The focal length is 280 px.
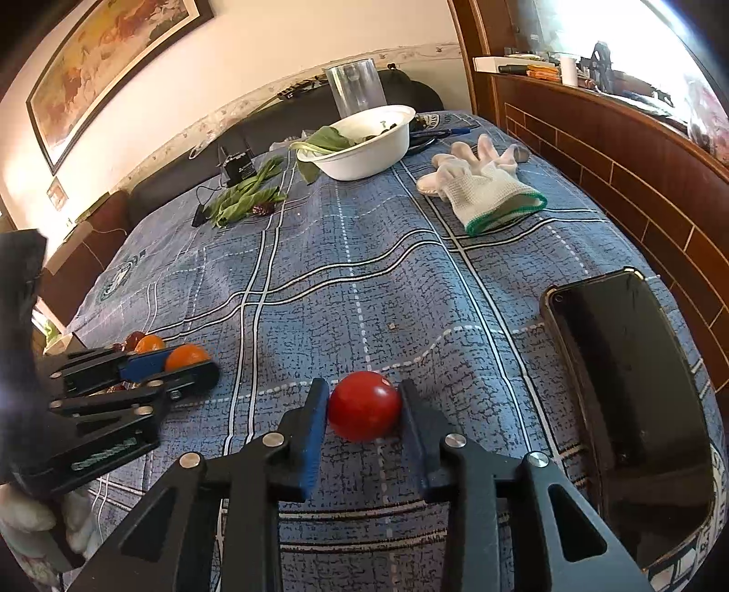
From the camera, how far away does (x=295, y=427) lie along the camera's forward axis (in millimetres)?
85

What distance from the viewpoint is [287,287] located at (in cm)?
20.3

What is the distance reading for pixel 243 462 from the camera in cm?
6.5

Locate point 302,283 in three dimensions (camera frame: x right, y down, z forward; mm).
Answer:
(-42, -23, 200)

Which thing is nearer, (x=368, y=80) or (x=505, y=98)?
(x=368, y=80)

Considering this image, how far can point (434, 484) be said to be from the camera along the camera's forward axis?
0.063 m

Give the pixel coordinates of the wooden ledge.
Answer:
[638, 150]

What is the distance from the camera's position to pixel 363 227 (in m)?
0.224

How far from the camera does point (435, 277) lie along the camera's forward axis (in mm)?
154

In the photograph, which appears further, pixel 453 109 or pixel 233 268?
pixel 453 109

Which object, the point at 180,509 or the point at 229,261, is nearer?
the point at 180,509

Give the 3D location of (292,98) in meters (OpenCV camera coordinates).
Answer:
(-0.324, -1.025, 1.005)

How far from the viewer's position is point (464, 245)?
0.181 metres

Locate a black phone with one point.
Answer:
[625,378]

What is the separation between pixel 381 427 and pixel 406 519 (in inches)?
1.62

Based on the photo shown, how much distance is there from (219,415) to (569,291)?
214 mm

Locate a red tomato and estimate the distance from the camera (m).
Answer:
(364, 405), 0.103 m

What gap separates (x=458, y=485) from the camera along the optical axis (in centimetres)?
5.9

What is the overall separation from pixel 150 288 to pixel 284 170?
29.1 cm

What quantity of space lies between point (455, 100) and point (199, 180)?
1381 mm

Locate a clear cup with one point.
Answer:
(355, 86)
